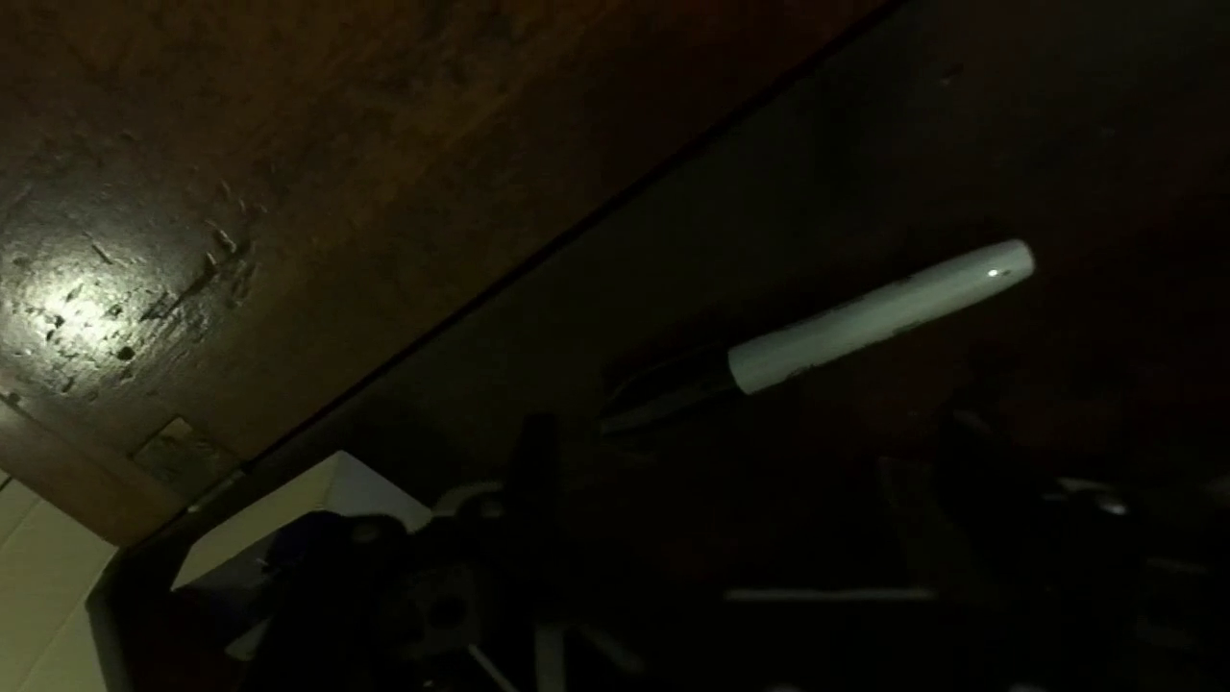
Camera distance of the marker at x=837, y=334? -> 0.207 m
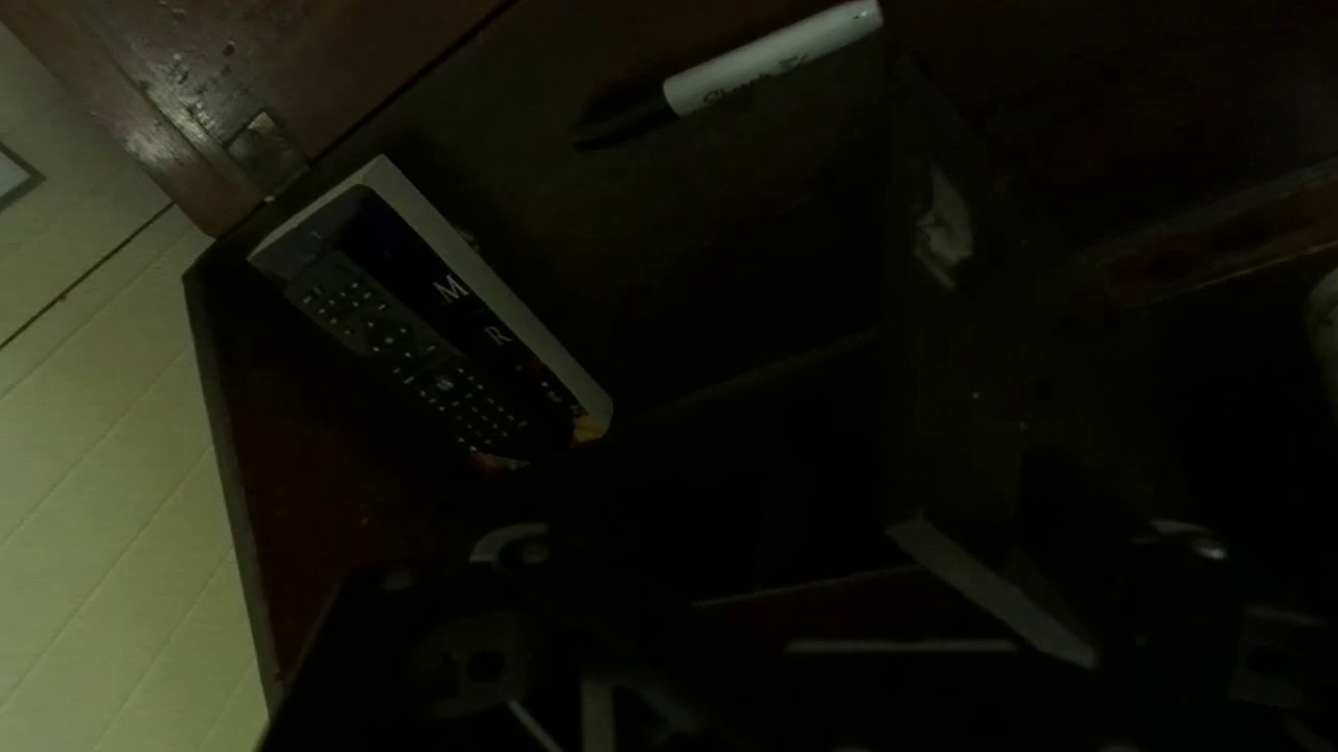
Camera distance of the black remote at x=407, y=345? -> 0.403 m
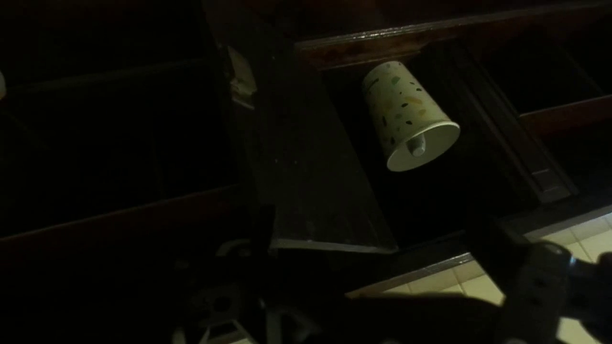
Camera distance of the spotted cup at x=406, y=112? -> 0.375 m
